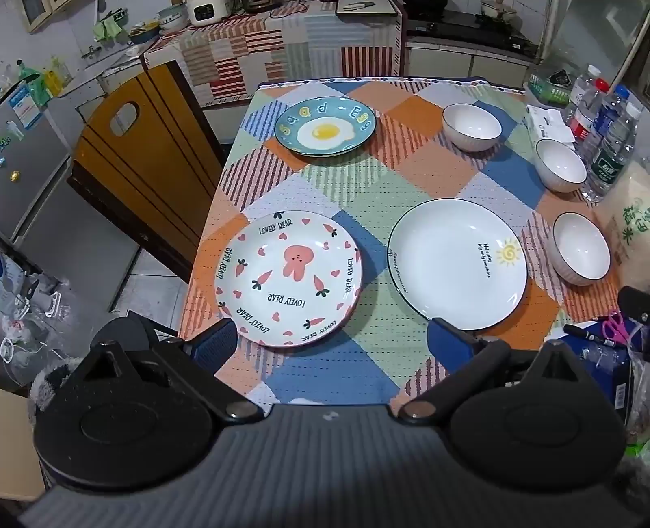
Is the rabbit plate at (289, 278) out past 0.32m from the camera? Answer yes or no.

Yes

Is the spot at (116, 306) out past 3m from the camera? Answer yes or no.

No

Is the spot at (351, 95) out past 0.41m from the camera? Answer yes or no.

Yes

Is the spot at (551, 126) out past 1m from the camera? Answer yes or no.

No

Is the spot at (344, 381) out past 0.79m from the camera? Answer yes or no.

No

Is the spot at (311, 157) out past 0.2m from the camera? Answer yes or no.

Yes

